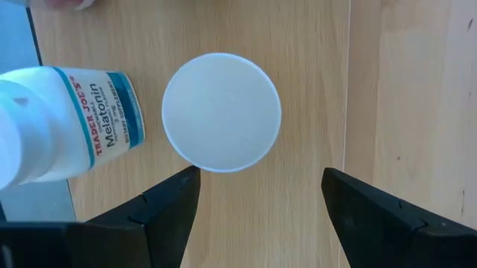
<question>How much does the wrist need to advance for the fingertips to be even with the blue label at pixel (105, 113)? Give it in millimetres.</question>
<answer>24 millimetres.</answer>
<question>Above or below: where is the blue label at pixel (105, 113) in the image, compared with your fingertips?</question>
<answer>The blue label at pixel (105, 113) appears above the fingertips in the image.</answer>
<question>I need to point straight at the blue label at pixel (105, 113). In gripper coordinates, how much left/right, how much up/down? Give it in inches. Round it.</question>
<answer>Left 3 inches; up 1 inch.</answer>
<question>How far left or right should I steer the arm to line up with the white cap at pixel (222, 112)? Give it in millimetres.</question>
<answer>Left 17 millimetres.</answer>
